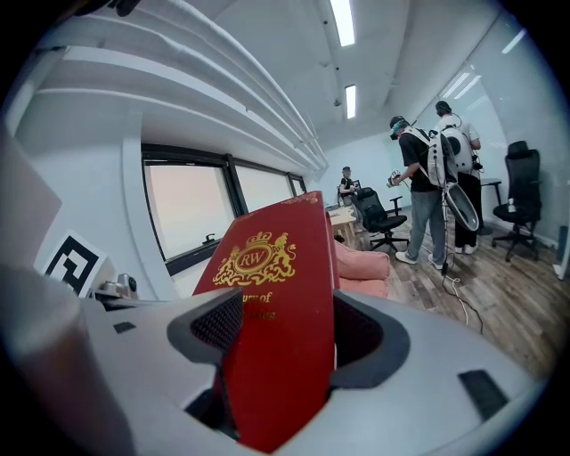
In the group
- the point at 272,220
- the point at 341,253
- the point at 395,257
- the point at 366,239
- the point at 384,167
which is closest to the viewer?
the point at 272,220

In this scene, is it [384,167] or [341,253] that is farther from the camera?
[384,167]

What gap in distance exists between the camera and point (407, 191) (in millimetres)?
3180

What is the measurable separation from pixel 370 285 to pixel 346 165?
422.6cm

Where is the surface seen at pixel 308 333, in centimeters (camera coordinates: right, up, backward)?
(1.2, -6.2, -6.4)

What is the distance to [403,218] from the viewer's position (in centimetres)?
156.1

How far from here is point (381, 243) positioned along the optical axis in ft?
6.075

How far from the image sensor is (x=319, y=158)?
335.9 cm

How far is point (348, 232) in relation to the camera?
130.2cm

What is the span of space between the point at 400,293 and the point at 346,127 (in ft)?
15.914

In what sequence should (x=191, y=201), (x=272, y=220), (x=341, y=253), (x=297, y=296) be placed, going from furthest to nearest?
(x=191, y=201)
(x=341, y=253)
(x=272, y=220)
(x=297, y=296)

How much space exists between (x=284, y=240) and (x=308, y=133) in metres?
2.231

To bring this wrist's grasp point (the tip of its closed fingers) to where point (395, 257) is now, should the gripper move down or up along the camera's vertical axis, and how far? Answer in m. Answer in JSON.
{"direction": "down", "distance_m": 0.378}

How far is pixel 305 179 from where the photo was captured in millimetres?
3794

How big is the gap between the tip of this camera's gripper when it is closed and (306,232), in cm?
5.4

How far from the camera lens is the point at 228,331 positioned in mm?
67

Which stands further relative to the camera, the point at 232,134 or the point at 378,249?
the point at 378,249

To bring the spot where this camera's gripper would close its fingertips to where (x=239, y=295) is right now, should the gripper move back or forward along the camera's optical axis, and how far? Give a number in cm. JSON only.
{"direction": "back", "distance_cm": 2.6}

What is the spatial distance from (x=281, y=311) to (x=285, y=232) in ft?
0.217

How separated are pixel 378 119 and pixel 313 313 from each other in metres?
5.543

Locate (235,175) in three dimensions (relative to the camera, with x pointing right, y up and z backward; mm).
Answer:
(-571, 575, -1377)

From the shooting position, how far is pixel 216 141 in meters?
1.045

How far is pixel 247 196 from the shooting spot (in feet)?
5.332

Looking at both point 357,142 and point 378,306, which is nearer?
point 378,306

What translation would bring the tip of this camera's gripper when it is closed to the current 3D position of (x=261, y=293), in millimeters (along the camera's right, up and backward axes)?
(-13, 2, 12)

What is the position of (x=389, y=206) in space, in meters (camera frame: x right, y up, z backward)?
(3.154, 0.631, -3.495)
